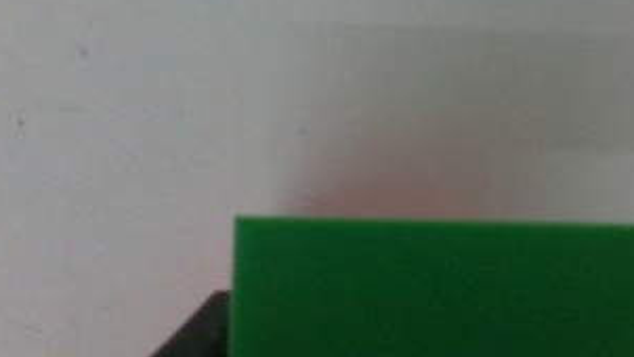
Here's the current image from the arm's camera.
1. Estimate the distance between the camera and point (17,183).
Approximately 20.5 cm.
2. Given 17 cm, is point (420,234) nearer the camera than that? Write 1 for yes and 0 for no.
1
3. Find the distance between point (22,127) and the camera.
Somewhere near 20.5 cm.
